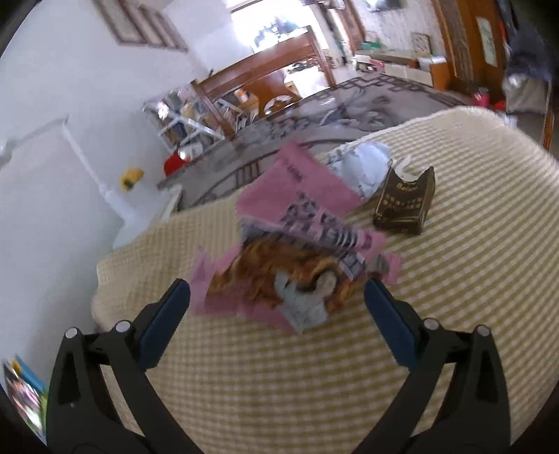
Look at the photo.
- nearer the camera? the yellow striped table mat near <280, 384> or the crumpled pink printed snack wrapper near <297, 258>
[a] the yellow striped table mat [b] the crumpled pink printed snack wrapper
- b
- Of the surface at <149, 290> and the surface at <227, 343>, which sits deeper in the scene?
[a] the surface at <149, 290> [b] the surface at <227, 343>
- a
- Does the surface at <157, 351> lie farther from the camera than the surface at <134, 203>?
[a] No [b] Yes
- a
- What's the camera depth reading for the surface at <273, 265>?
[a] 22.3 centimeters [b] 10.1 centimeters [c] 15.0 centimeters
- b
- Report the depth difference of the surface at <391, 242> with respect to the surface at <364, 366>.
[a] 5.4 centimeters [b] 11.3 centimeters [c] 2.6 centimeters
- a
